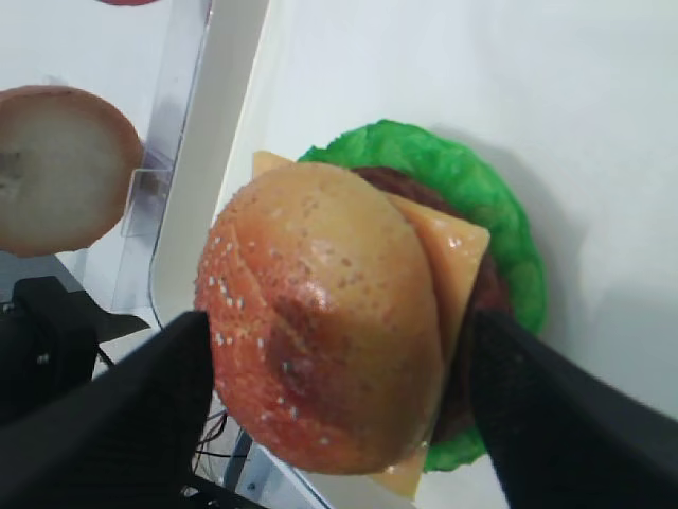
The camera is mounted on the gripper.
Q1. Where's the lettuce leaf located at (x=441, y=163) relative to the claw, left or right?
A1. Right.

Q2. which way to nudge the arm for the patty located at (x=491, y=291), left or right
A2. Right.

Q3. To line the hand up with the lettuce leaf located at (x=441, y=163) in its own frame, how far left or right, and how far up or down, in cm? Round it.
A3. Right 3 centimetres / up 3 centimetres.

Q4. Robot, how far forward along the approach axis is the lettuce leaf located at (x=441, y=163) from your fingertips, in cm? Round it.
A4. 6 centimetres.

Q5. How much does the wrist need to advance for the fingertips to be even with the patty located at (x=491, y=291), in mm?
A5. 31 millimetres.

